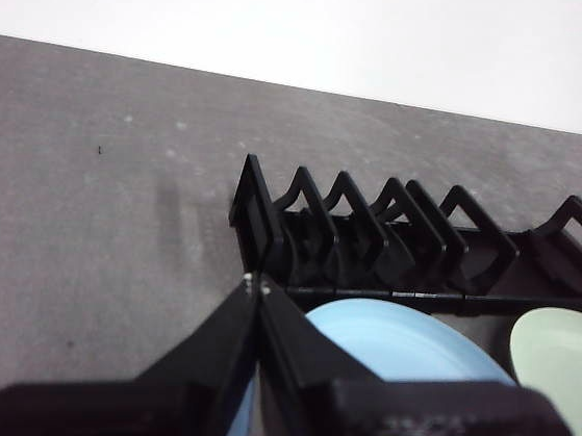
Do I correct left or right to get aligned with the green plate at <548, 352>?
right
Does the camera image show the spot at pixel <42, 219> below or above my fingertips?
Above.
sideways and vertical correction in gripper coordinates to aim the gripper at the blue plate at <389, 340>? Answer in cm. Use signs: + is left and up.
(-11.0, -17.9)
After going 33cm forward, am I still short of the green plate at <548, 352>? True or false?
False.
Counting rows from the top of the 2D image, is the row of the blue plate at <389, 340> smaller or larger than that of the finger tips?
Larger.
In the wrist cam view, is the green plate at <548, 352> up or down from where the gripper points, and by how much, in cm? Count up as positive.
-21.5
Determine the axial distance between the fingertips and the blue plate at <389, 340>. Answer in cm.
21.1
